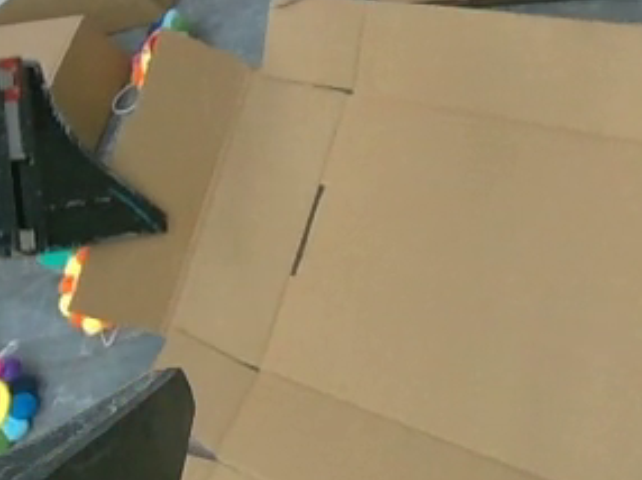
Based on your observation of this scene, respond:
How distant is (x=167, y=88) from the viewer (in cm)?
52.8

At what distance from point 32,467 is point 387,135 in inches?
15.58

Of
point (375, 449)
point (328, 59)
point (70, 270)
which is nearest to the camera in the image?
point (375, 449)

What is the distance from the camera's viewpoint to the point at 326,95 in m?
0.513

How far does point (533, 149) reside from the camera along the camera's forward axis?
0.434 metres

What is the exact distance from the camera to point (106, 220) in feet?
1.658

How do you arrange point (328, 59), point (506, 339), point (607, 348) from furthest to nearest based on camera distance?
point (328, 59), point (506, 339), point (607, 348)

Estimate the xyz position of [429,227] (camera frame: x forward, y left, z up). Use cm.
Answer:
(46.3, -5.9, 0.6)

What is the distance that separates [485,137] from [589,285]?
0.313ft

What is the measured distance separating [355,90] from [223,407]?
7.81 inches

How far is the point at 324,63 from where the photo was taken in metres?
0.517

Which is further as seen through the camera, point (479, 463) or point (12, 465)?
point (479, 463)

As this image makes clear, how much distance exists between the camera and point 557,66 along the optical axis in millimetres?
428

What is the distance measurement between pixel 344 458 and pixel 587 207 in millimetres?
190

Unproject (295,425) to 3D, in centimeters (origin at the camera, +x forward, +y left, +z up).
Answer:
(49.8, 1.3, -10.4)

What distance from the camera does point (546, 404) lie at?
417 millimetres

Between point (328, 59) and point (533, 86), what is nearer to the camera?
point (533, 86)

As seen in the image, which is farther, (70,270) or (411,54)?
(70,270)

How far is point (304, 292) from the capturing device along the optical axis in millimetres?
501

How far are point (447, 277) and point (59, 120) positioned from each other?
0.717 feet

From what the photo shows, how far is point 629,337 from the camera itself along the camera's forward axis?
1.307 feet

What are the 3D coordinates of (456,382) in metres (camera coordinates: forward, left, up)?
(0.446, -0.070, -0.073)

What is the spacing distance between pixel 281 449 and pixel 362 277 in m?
0.110
